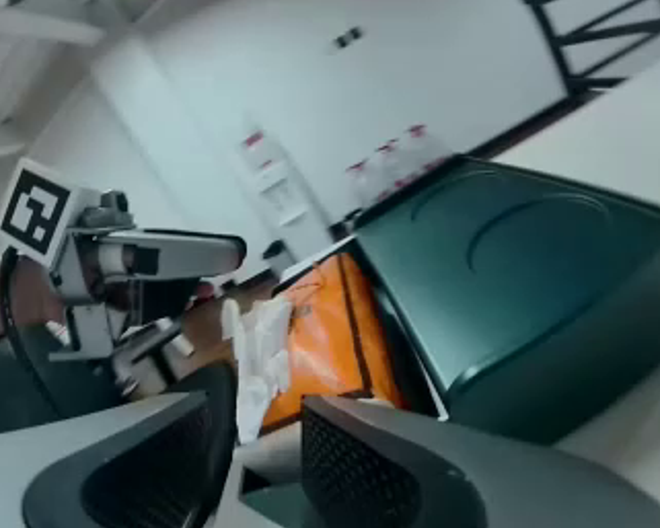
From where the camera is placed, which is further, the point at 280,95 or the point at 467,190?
the point at 280,95

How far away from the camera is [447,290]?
0.180 m

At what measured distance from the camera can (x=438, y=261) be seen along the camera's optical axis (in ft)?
0.681

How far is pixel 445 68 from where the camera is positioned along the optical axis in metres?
2.083

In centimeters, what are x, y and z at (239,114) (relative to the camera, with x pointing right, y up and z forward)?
(-66.6, 118.1, 218.9)

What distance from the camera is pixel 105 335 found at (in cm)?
20.5

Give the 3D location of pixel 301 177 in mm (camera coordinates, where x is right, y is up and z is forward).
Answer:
(-210, 678, 2382)

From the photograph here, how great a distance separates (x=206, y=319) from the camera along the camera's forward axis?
2.611 metres

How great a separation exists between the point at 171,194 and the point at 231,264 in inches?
101.62

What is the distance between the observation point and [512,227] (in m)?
0.193

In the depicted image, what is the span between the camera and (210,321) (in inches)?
101.05

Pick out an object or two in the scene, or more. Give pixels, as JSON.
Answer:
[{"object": "tissue", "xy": [260, 342]}]

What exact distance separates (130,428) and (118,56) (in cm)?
299.8

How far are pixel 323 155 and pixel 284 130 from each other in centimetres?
35.9

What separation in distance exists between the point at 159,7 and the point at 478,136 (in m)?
2.734

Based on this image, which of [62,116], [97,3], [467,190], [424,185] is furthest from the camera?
[62,116]

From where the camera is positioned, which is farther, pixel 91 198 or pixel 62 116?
pixel 62 116

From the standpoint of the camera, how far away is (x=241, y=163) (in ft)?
7.585
